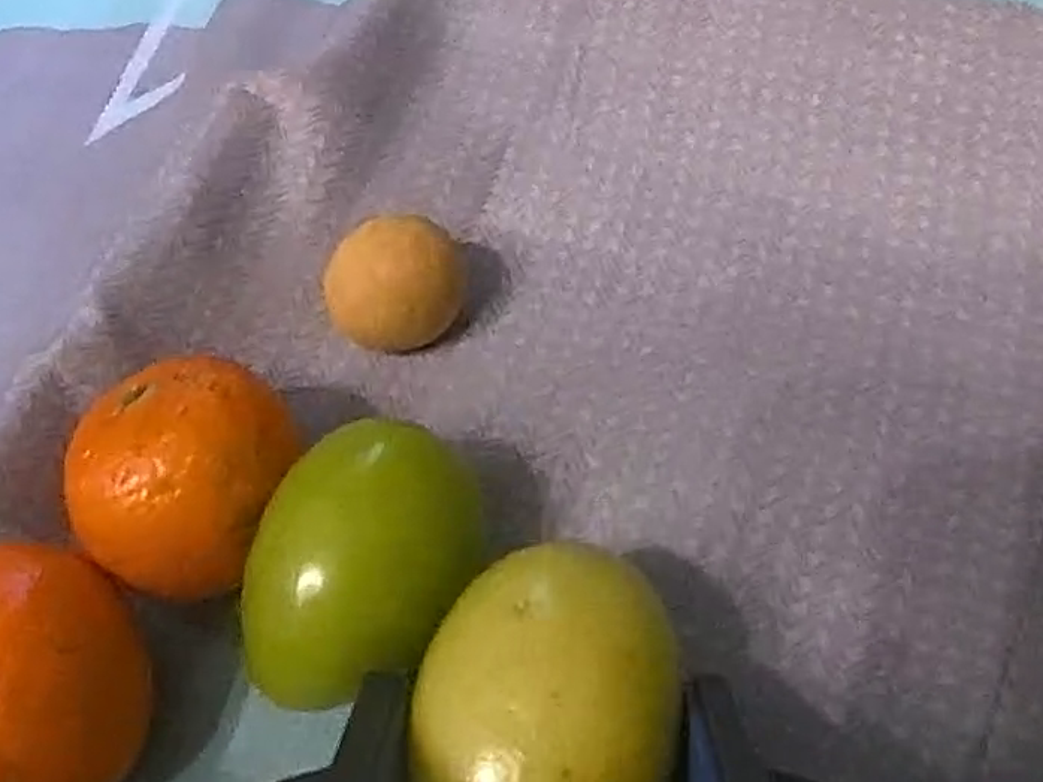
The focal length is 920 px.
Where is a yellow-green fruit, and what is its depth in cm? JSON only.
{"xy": [547, 731], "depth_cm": 10.0}
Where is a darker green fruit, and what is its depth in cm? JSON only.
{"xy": [360, 559], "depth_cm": 12.0}
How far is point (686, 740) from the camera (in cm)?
11.1
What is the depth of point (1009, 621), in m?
0.12
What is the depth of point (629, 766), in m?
0.10
